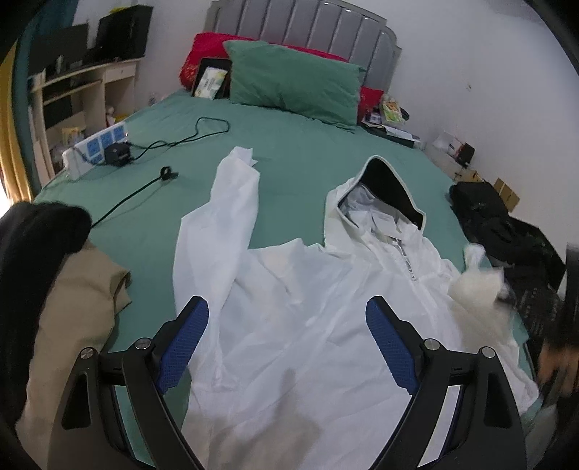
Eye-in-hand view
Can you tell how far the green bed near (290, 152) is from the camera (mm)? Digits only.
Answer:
557
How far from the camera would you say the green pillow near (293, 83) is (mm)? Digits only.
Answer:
834
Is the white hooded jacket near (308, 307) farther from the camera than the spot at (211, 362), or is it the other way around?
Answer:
white hooded jacket near (308, 307)
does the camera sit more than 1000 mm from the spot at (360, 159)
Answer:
No.
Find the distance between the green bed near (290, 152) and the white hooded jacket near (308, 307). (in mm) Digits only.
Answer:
434
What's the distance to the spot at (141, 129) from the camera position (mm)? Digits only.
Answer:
517
